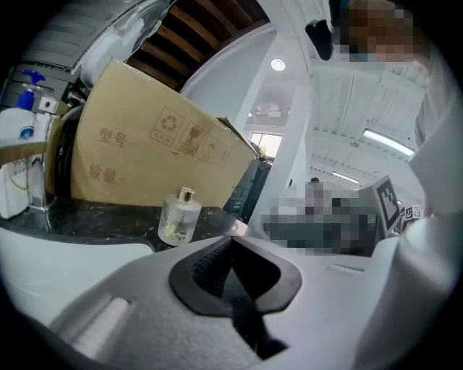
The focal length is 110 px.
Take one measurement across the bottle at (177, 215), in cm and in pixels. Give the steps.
Actual size ≈ 6.1 cm
Edges: (161, 210), (197, 222)
Apparent size = √((197 − 161)² + (222 − 210)²) = 38 px
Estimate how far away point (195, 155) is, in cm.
26.4
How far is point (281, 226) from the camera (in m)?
0.106
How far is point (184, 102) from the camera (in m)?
0.185
